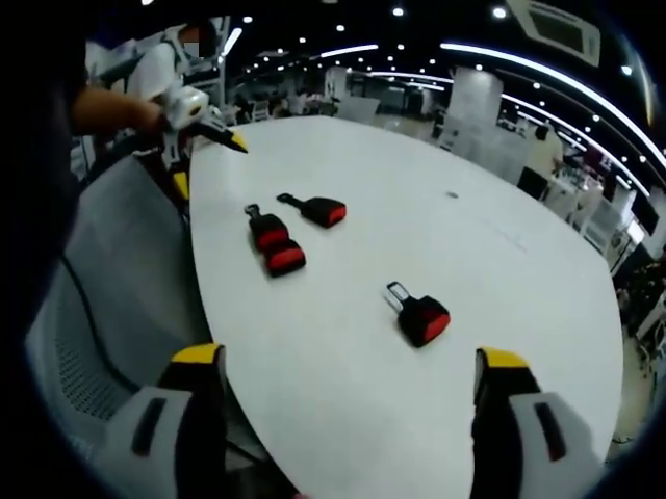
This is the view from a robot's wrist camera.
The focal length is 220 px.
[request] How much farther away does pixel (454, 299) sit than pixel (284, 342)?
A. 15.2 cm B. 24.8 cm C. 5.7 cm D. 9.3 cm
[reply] C
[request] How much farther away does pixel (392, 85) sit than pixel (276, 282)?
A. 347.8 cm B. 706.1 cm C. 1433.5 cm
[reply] A
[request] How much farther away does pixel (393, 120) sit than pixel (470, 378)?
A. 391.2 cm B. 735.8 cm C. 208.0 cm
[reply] A
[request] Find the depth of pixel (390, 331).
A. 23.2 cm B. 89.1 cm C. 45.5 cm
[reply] A
